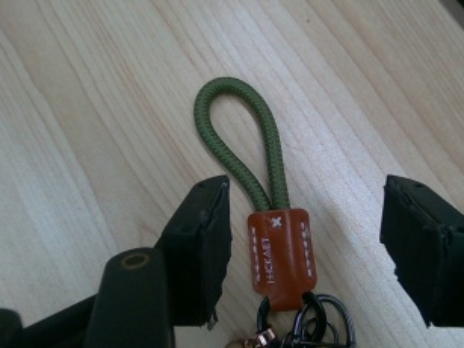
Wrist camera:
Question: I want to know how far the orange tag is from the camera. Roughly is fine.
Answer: 13 centimetres

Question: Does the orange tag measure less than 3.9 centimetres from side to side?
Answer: yes

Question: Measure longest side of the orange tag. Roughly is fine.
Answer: 4 centimetres

